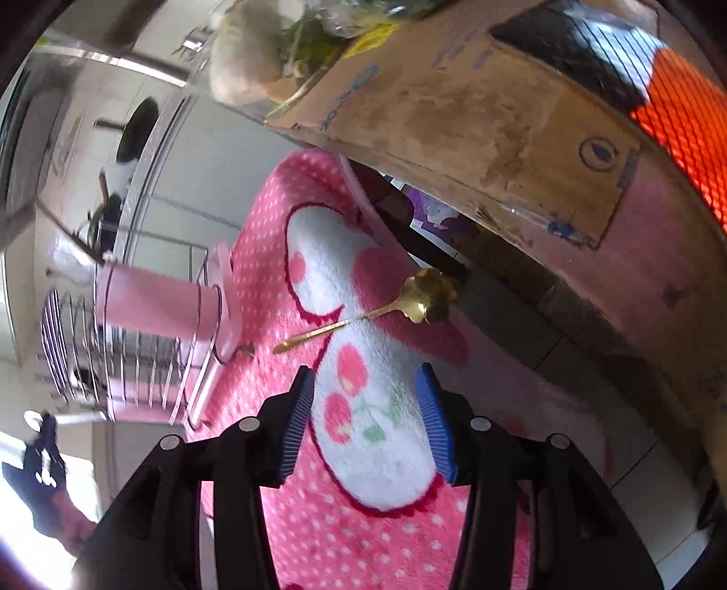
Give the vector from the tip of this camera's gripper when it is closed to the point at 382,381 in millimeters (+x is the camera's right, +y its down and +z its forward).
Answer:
(8, 6, 11)

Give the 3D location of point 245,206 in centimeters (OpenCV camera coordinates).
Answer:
(-45.1, -35.0, 94.8)

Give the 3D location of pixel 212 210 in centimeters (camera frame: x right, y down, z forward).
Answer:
(-55.9, -32.6, 88.6)

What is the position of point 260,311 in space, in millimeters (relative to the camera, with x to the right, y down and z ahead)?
(-108, 12, 276)

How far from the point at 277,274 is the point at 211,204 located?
0.836m

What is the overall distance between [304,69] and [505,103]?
30.2 centimetres

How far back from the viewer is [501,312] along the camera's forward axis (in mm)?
562

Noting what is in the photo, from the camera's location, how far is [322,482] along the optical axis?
16.6 centimetres

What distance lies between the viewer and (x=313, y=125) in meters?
0.239

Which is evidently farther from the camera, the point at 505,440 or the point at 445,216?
the point at 445,216

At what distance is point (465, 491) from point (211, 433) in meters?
0.383

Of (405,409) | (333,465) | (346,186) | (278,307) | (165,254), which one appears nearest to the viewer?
(405,409)

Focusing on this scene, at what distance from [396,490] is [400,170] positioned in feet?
0.567

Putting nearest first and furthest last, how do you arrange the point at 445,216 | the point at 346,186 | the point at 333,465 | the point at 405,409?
the point at 405,409 < the point at 333,465 < the point at 346,186 < the point at 445,216

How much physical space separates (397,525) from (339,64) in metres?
0.433

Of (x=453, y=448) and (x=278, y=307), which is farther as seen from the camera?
(x=278, y=307)

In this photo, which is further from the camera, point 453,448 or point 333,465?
point 333,465

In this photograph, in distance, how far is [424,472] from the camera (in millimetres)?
113

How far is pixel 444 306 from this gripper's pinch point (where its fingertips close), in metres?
0.051

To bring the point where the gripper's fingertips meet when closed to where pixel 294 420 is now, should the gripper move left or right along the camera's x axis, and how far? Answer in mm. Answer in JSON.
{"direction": "left", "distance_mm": 24}

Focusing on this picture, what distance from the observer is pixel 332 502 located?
0.156 meters

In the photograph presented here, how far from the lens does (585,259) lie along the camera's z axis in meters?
0.069

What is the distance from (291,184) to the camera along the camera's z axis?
271 mm

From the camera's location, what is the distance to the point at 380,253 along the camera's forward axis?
7.64 inches

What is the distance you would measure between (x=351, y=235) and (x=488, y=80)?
145 mm

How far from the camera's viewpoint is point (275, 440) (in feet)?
0.239

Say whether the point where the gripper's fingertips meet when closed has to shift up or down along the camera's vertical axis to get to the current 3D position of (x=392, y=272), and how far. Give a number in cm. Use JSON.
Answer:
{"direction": "up", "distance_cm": 5.4}
